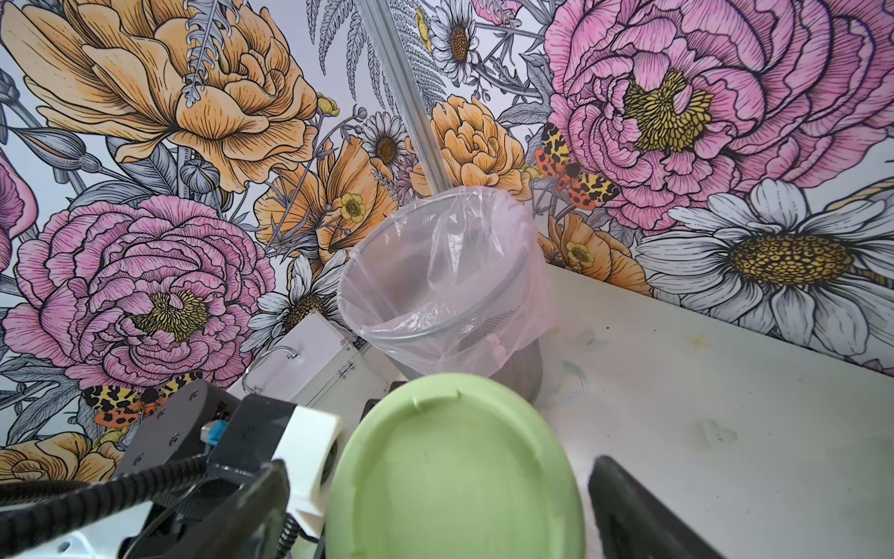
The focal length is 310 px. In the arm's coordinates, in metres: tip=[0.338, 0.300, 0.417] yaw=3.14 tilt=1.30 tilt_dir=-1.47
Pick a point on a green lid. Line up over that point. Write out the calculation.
Green lid: at (454, 482)
Spot straight below the gripper: (459, 490)
Error right in the image: about -0.002 m
Error up in the image: about 0.003 m
Image right, in the arm's axes = (cos(yaw), sin(yaw)) = (cos(3.14), sin(3.14)) = (-1.000, 0.002)
Image up, in the arm's axes = (-sin(yaw), cos(yaw)) = (-0.002, -1.000)
Move = error right * image right + error up * image up = -0.002 * (-1.000, 0.002) + 0.003 * (-0.002, -1.000) = (0.002, -0.003) m
New position = tip + move = (0.338, 0.300) + (0.002, -0.003) = (0.340, 0.297) m
Length of the move = sqrt(0.002^2 + (-0.003)^2) = 0.004 m
Lined up before the move (within 0.02 m)? 0.004 < 0.02, so yes
